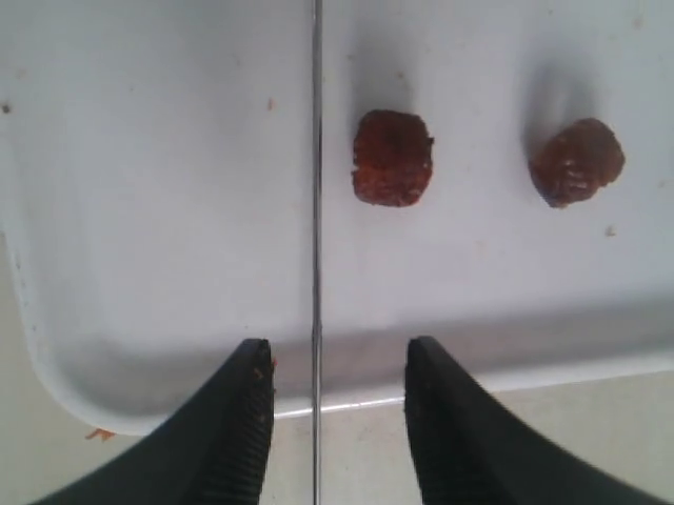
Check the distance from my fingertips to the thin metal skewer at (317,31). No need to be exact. about 4 inches
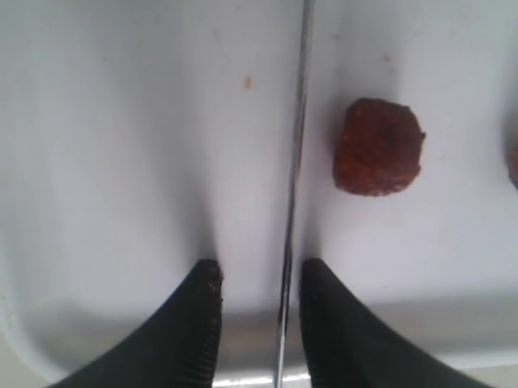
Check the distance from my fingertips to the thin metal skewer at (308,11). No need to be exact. about 3 inches
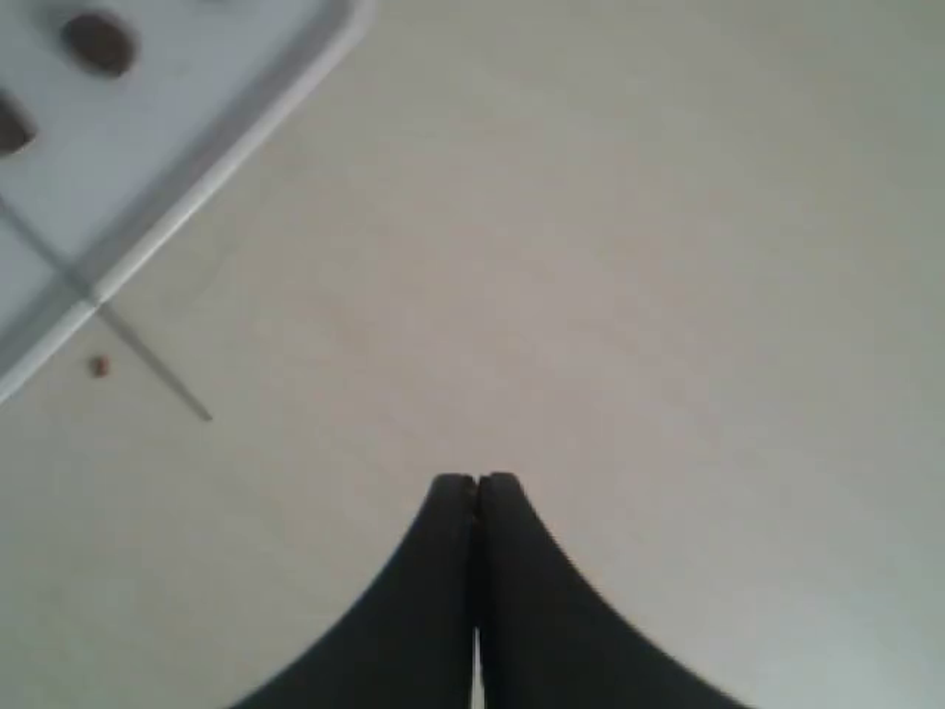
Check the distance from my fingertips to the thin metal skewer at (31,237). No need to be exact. about 9 inches
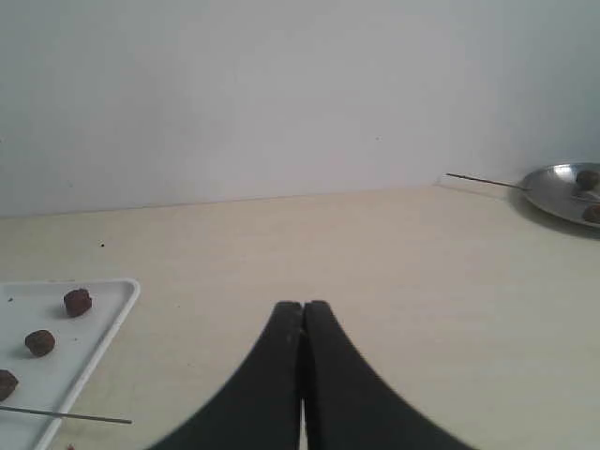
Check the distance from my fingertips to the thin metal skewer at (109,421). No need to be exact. about 12 inches
